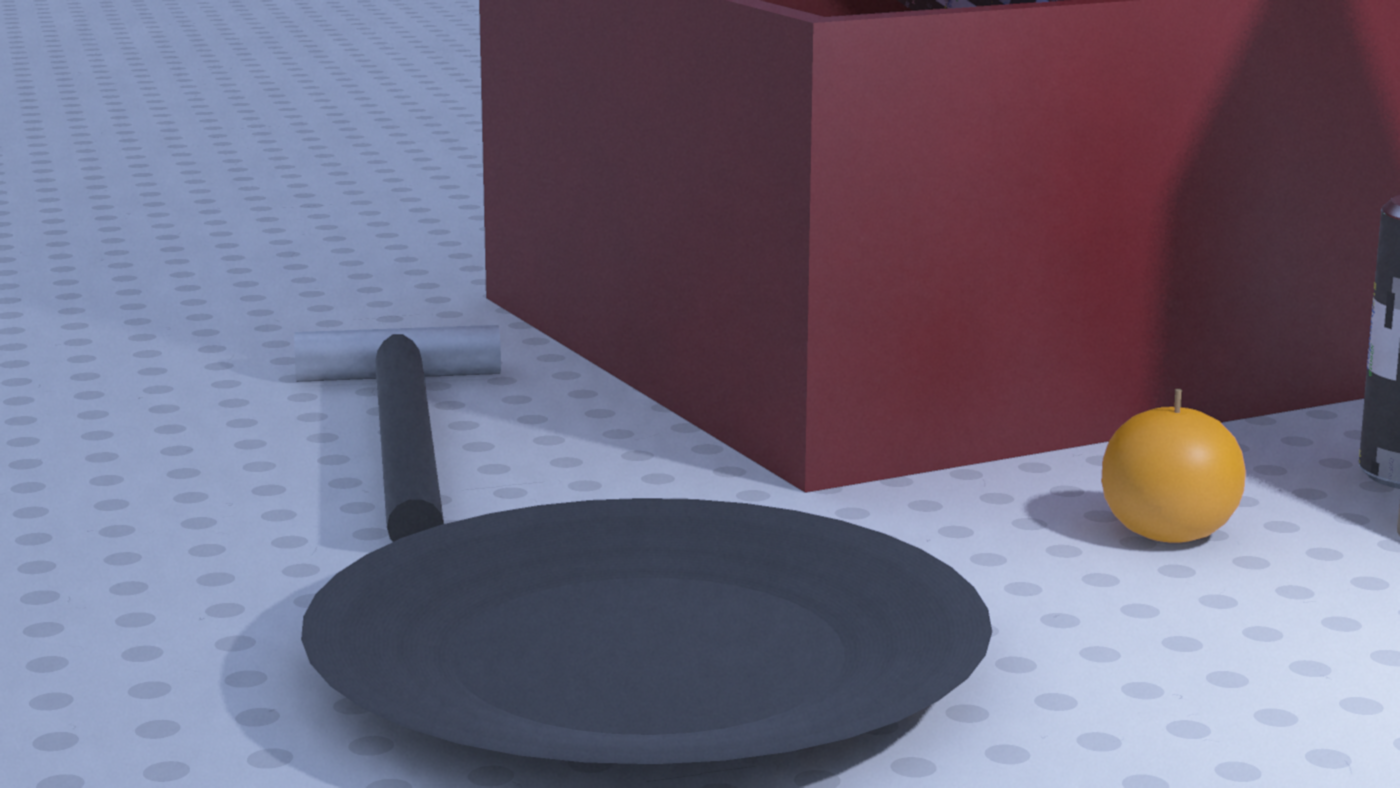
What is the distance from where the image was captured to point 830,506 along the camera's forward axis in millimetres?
1089

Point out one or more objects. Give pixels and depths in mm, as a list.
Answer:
- hammer (402,400): 1159 mm

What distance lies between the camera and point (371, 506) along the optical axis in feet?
3.566

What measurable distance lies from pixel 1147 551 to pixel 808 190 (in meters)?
0.220

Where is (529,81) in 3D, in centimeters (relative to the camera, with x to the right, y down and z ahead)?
(-9.7, -17.8, 134.1)

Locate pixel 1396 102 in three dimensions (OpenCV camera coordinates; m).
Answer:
(0.357, -0.149, 1.209)

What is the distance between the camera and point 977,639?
2.923ft

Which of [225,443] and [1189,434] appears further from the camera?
[225,443]

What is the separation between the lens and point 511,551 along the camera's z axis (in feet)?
3.272

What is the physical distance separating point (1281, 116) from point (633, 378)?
362 mm

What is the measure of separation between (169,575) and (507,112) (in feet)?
1.507

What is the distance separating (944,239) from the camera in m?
1.105

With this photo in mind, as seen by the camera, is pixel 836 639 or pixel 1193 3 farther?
pixel 1193 3

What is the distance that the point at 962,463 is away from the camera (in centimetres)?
114.4

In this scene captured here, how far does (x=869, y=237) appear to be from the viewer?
1085 mm

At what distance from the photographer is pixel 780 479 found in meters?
1.125

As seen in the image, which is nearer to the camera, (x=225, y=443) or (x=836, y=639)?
(x=836, y=639)

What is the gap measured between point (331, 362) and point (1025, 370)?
0.375 meters
